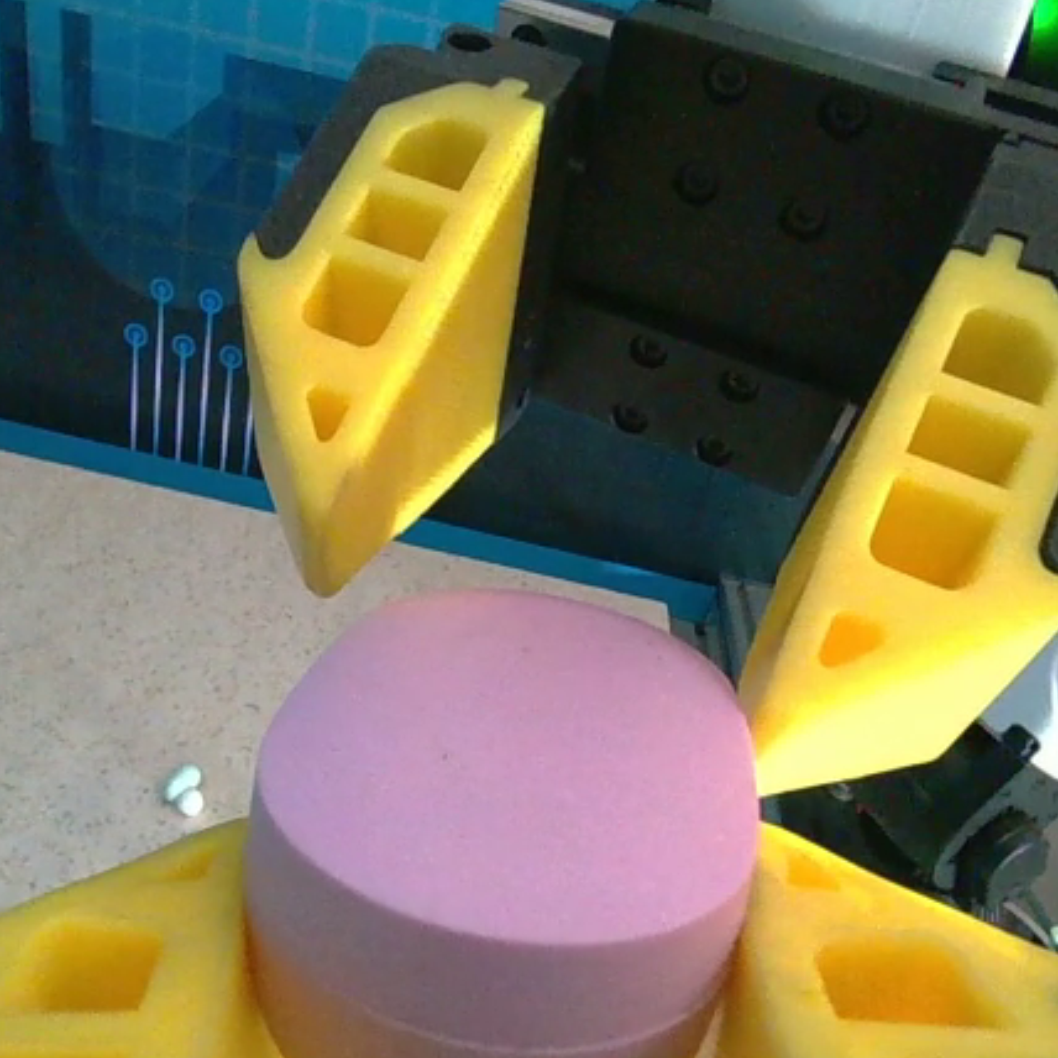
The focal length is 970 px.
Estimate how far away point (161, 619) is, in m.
0.585
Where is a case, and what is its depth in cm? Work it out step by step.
Pixel: (505, 809)
Opposite edges: (245, 859), (755, 859)
Apparent size = 755 − 245 = 510 px
Physical size ≈ 3.5 cm
Distance = focal length × physical size / apparent size = 970 × 3.5 / 510 = 6.7 cm
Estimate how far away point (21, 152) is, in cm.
65.4
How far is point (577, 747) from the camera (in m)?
0.073
